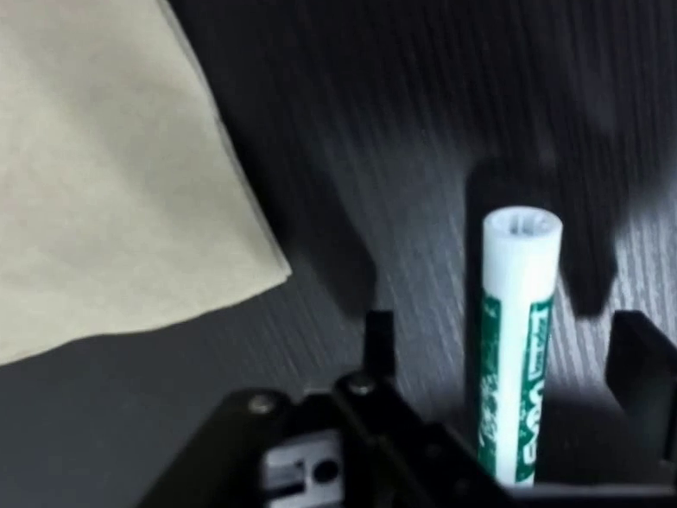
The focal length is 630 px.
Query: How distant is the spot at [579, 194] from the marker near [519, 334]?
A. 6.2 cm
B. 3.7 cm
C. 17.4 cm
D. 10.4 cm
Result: B
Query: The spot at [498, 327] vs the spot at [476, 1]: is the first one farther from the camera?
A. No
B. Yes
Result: B
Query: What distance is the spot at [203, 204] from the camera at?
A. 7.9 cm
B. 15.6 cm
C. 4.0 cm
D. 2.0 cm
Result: B
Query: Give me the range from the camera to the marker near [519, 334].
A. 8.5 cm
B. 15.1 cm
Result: B
